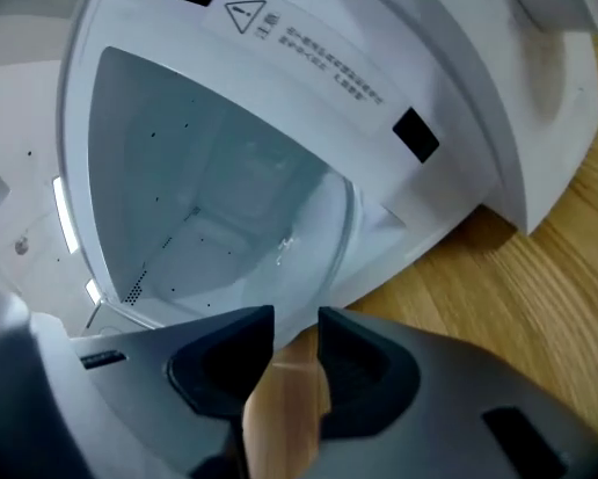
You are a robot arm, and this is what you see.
<question>How far into the scene is pixel [148, 230], counting from the camera? [inches] Reply in plain English.</question>
<answer>Estimated at 8.5 in.</answer>
<question>From where the camera sits, does pixel [381, 173] lie nearer than pixel [180, 246]?</question>
<answer>Yep</answer>
<question>how far is pixel [434, 205] from pixel [148, 230] in real life
[inches] Reply in plain English.</question>
<answer>My estimate is 12.9 in.</answer>
<question>In three-dimensional space, how far apart are pixel [432, 251] and pixel [180, 246]? [inches] Reply in plain English.</question>
<answer>Approximately 14.5 in.</answer>
<question>So how far away from us is pixel [434, 205] in this picture? [inches] Reply in plain English.</question>
<answer>Maybe 3.0 in.</answer>
<question>What's the range from the camera to pixel [210, 284]? [inches] Reply in plain English.</question>
<answer>Its depth is about 11.7 in.</answer>
<question>Pixel [256, 261]: more than 6 in from the lens or not?</question>
<answer>Yep</answer>
<question>Estimate the real-world distance between pixel [256, 261] and pixel [210, 284]. [inches] Reply in plain English.</question>
<answer>3.9 in</answer>
